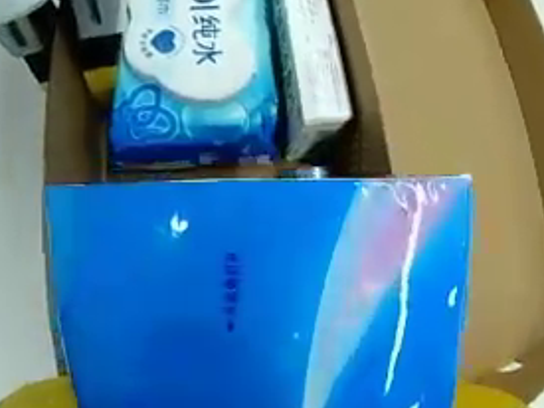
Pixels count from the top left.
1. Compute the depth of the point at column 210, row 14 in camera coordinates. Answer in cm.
That's 22.1 cm.
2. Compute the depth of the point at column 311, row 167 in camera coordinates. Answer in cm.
That's 24.8 cm.
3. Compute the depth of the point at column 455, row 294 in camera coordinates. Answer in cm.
That's 7.4 cm.
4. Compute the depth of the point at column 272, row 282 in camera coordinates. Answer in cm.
That's 7.1 cm.
